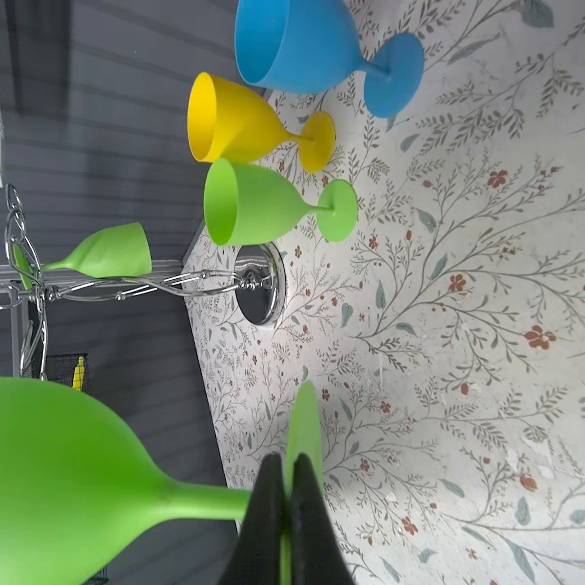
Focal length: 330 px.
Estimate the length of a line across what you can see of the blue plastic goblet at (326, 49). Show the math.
Actual span ≈ 18.4 cm
Edge pixels: (235, 27), (422, 74)
Span in pixels = √((422 − 235)² + (74 − 27)²) = 193 px
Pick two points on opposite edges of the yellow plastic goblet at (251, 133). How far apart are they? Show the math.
Actual span ≈ 18.4 cm
Edge pixels: (188, 112), (329, 159)
Span in pixels = √((329 − 188)² + (159 − 112)²) = 149 px
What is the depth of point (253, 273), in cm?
57.5
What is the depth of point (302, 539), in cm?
6.3
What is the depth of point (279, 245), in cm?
54.4
